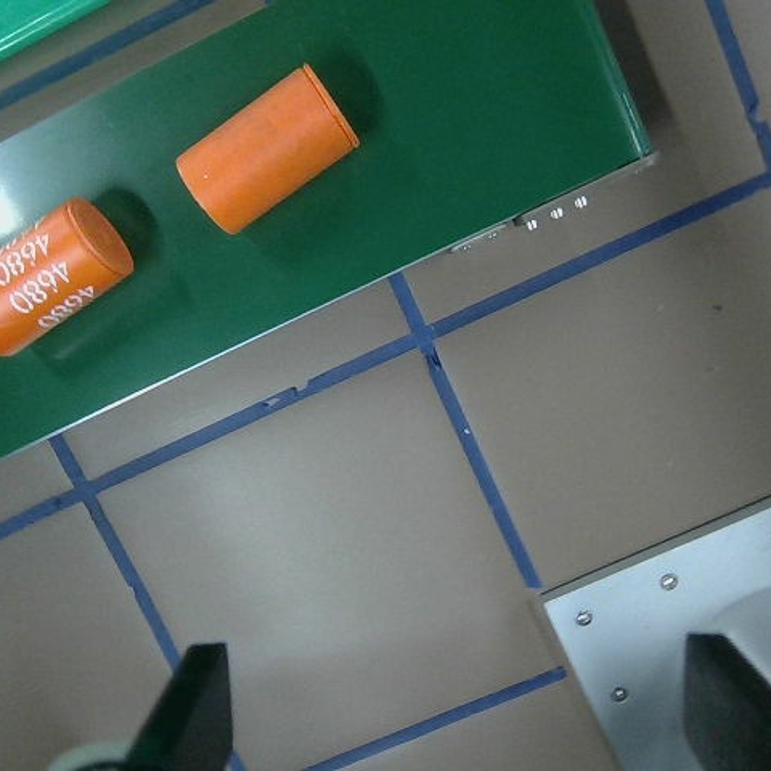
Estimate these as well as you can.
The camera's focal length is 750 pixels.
Ignoring left-right and up-down, how far ahead of the fingers along the tool axis is the orange cylinder at 291,132?
=> 0.216 meters
My fingers vs the orange cylinder at 291,132: how far apart, left to right?
=> left by 0.063 meters
